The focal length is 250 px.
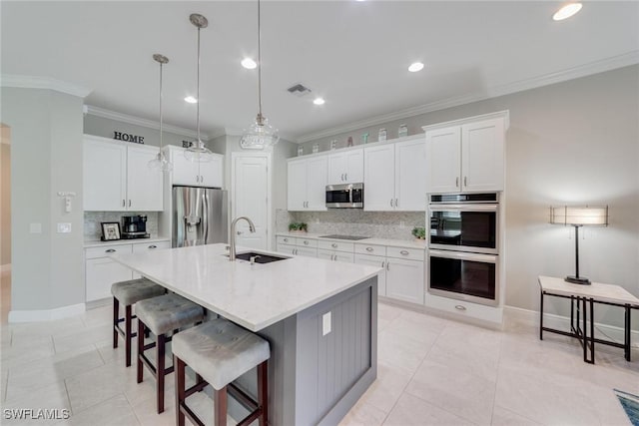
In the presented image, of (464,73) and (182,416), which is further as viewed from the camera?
(464,73)

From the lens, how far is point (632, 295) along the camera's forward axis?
91.0 inches

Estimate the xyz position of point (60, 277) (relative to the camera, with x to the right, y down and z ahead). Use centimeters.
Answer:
(-319, 80, 314)

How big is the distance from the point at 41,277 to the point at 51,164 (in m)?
1.37

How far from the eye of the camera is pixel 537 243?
293 cm

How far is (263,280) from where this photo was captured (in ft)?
5.39

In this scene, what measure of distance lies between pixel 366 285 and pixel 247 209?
11.2 feet

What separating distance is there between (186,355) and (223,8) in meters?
2.37

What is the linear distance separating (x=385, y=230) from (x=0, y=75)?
515 cm

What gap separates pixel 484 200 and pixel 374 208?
151cm

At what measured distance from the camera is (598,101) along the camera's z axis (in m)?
2.64

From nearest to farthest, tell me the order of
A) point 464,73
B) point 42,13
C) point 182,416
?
point 182,416 → point 42,13 → point 464,73

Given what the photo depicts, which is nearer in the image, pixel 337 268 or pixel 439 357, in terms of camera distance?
pixel 337 268

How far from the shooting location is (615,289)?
2387 mm

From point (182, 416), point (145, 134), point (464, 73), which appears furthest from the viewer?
point (145, 134)

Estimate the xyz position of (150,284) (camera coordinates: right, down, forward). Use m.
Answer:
(-1.61, 0.68, 2.41)

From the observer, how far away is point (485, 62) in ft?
8.48

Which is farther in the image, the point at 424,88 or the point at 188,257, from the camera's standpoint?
the point at 424,88

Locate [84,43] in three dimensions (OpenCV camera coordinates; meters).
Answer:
(-2.13, -1.54, 2.31)

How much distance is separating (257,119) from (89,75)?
7.80 ft

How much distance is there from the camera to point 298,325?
4.40 ft

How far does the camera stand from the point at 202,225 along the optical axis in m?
4.29

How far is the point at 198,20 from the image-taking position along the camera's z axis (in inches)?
79.3
